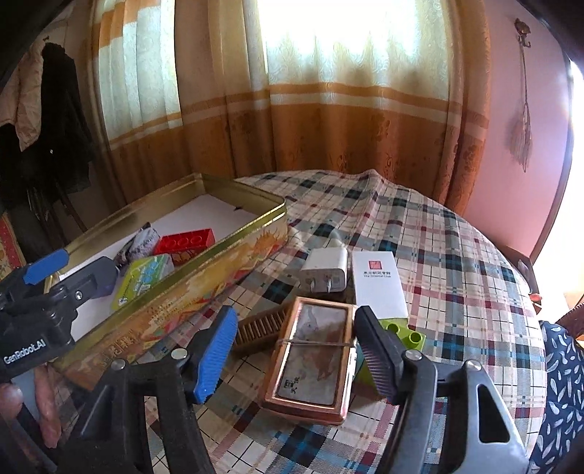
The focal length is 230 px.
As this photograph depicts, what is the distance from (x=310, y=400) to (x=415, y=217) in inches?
10.69

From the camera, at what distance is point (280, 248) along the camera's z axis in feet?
0.816

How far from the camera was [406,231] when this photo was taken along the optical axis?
25.5cm

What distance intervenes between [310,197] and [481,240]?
26.2 cm

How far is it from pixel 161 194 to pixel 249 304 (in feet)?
0.744

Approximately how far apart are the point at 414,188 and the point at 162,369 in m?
0.681

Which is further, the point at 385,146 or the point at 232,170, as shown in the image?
the point at 232,170

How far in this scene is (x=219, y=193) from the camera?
316 millimetres

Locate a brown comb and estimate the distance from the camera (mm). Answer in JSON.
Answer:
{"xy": [259, 328], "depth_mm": 156}

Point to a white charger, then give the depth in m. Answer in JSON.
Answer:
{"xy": [325, 275], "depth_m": 0.172}

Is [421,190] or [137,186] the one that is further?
[137,186]

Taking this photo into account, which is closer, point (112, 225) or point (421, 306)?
point (421, 306)

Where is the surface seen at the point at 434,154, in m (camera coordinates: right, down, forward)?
(0.367, -0.255, 0.467)

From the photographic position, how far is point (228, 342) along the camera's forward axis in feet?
0.317

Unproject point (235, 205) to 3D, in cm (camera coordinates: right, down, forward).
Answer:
(-8.4, -6.5, 30.3)

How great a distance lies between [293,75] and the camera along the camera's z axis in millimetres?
496

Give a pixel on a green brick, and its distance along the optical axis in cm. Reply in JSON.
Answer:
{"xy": [405, 334], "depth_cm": 11.6}

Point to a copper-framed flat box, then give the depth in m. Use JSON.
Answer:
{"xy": [314, 357], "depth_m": 0.103}

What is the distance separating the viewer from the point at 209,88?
21.22 inches

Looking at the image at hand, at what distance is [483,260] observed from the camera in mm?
194

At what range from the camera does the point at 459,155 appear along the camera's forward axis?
41.4cm

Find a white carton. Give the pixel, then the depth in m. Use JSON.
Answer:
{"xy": [380, 288], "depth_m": 0.163}
